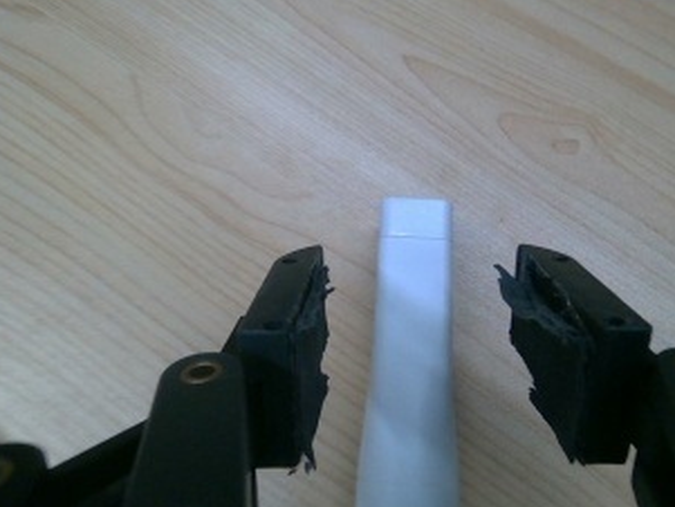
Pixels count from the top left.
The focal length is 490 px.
Operator: Tell me which of the long white block near (413, 351) and the spot at pixel (469, 37) is more distant from the lens. Return JSON.
Robot: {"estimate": "spot at pixel (469, 37)"}
Operator: Tell me which of the spot at pixel (418, 476) and the spot at pixel (611, 57) is more distant from the lens. Return JSON.
Robot: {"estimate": "spot at pixel (611, 57)"}
Operator: I'd like the distance from the camera to the spot at pixel (550, 167). In m, please. A rough figure will do. Return JSON.
Robot: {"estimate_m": 0.15}
Operator: distance camera the spot at pixel (245, 52)
In m, please. A rough figure will do. Return JSON.
Robot: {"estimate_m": 0.17}
